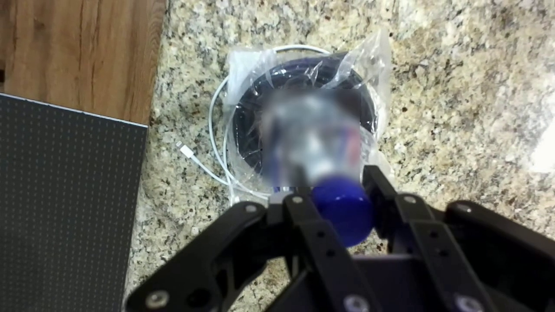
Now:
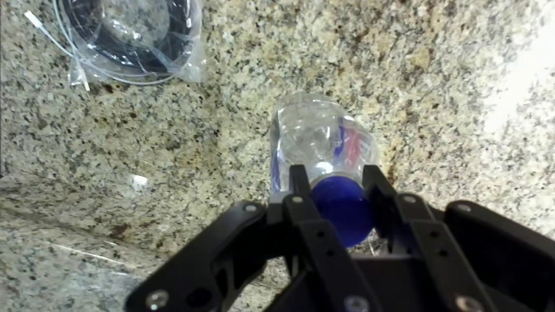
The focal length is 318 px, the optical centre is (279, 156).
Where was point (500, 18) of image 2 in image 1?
out of view
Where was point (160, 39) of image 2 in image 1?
hidden
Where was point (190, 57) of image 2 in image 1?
hidden
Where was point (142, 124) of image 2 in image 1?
hidden
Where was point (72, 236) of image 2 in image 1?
out of view
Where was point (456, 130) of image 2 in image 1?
out of view
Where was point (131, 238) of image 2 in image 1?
out of view
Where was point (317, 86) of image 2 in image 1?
[492, 184]
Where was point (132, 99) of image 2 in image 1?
hidden
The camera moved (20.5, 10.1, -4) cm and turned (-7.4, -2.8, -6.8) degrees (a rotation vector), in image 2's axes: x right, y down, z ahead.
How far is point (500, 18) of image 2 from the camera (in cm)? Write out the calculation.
In image 1: out of view, so can't triangulate
Depth by eye ≈ 34.8 cm
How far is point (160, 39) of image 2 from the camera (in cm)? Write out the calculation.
In image 1: hidden, so can't triangulate
Depth by eye ≈ 36.6 cm
